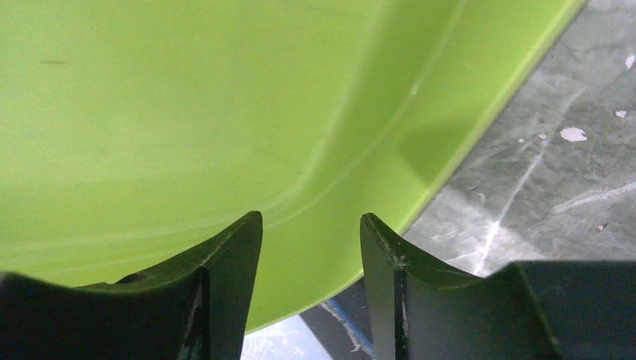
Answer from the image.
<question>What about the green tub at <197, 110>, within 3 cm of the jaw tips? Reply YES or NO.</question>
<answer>NO</answer>
